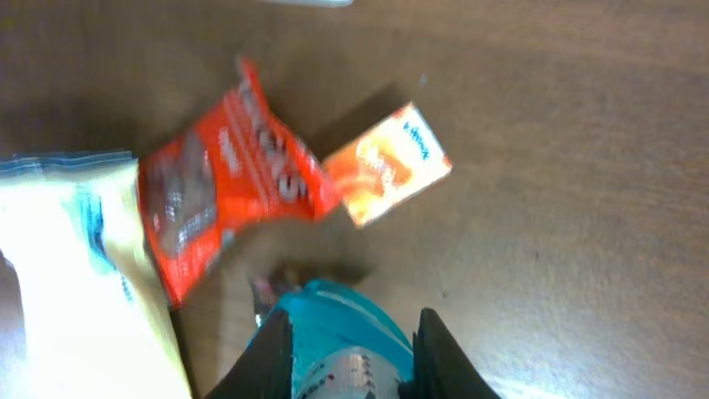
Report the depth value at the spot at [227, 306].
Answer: 286mm
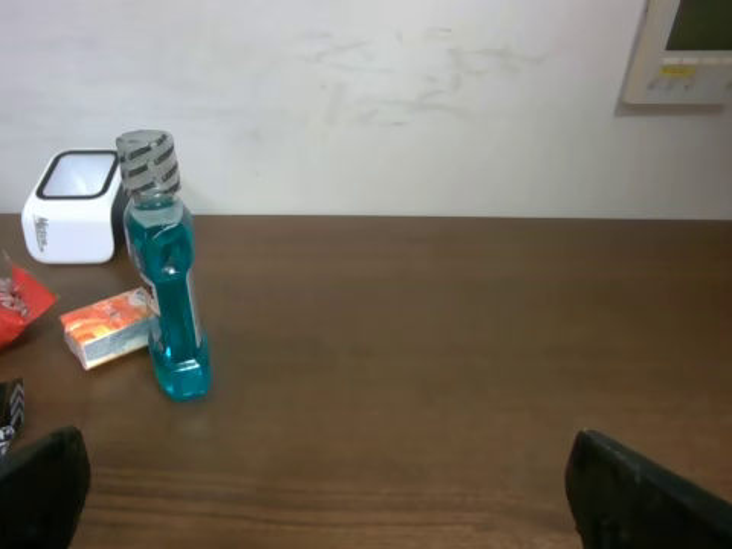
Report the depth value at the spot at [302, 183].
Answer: 611mm
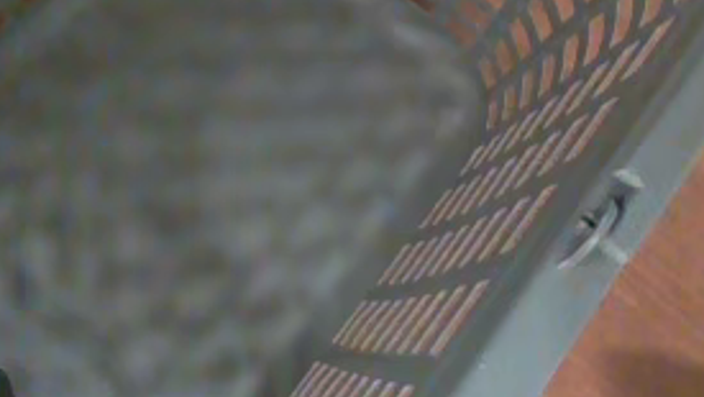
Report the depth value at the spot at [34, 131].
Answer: 449mm
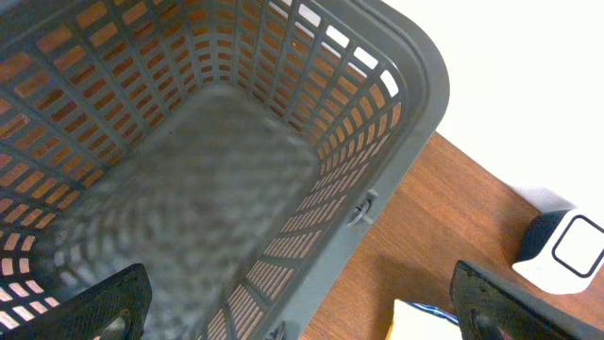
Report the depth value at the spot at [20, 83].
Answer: 246mm
